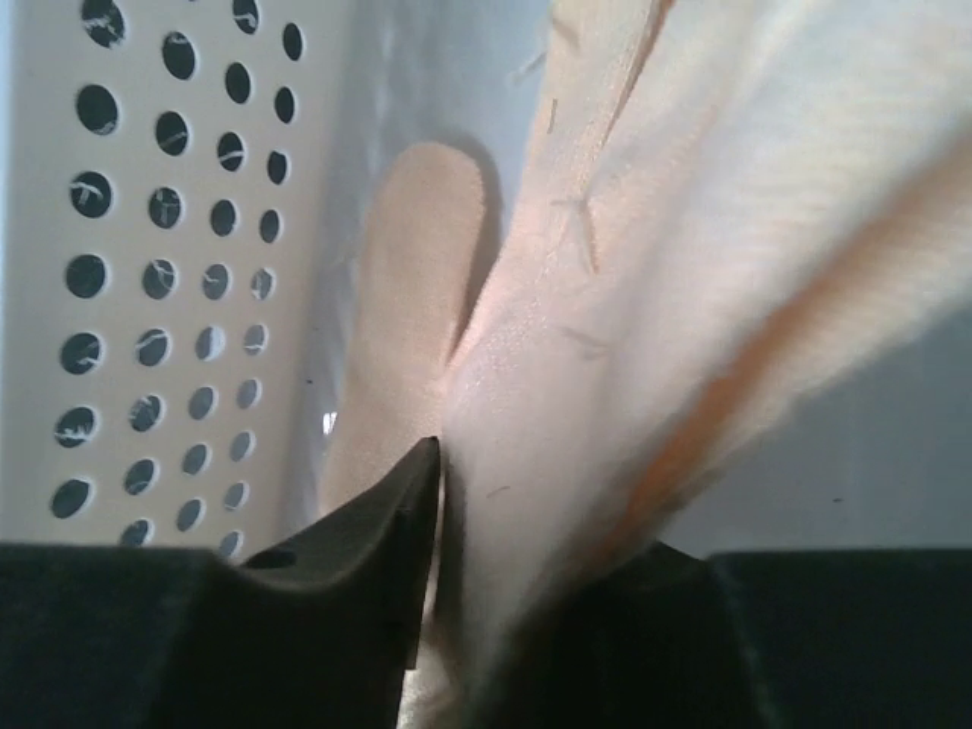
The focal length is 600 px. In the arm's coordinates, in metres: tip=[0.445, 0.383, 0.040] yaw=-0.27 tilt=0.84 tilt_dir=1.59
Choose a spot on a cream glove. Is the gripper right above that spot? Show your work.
Cream glove: at (608, 304)
Where the gripper would land: (477, 449)
Gap right in the image: about 0.033 m
Gap up in the image: about 0.036 m
Image right, in the arm's axes = (cos(yaw), sin(yaw)) = (cos(-0.27), sin(-0.27)) = (0.964, -0.267)
Image up, in the arm's axes = (-sin(yaw), cos(yaw)) = (0.267, 0.964)
Move = gap right * image right + gap up * image up = 0.033 * (0.964, -0.267) + 0.036 * (0.267, 0.964) = (0.041, 0.026) m
Goal = tip + move = (0.445, 0.383) + (0.041, 0.026) = (0.486, 0.409) m
Distance to move = sqrt(0.041^2 + 0.026^2) = 0.049 m
Lined up (within 0.02 m)? 0.049 >= 0.02, so no
